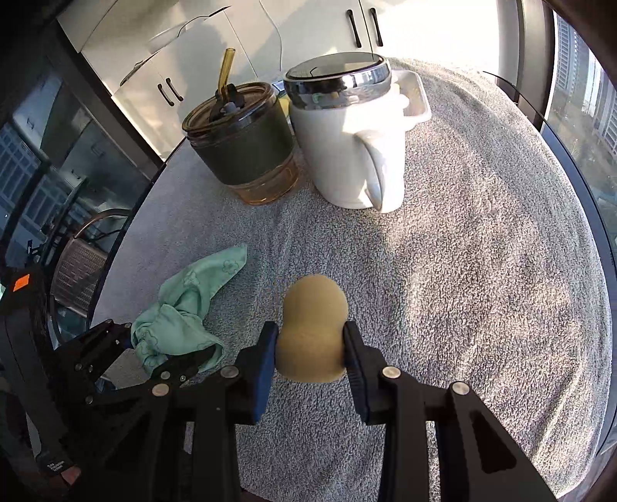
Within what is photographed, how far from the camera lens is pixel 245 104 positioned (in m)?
0.159

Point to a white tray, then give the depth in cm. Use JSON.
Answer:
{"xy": [417, 100], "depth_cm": 22.8}

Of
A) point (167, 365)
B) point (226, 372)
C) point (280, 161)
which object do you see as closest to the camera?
point (226, 372)

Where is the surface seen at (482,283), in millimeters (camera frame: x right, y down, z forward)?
(129, 12, 141)

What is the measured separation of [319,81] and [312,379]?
0.535 ft

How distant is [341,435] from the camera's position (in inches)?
5.00

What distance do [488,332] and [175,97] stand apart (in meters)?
1.133

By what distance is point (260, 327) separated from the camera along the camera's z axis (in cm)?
17.9

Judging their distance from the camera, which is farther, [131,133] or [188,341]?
[131,133]

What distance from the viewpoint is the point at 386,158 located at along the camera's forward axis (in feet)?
0.406

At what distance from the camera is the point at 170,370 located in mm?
117

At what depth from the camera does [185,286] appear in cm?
15.7

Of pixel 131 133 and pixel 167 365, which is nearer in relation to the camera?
pixel 167 365

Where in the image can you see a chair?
[77, 270]

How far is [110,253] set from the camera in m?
0.329

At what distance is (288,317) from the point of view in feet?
0.367

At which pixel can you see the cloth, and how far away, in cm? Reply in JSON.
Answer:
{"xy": [185, 313], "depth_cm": 14.9}

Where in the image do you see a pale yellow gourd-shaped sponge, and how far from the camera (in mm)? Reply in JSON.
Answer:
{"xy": [312, 328], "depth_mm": 105}

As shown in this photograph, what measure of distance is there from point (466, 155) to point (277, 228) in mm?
221

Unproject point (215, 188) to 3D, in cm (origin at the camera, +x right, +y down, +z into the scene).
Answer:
(-12.2, -10.4, 28.2)

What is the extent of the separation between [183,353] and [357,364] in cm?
11.4
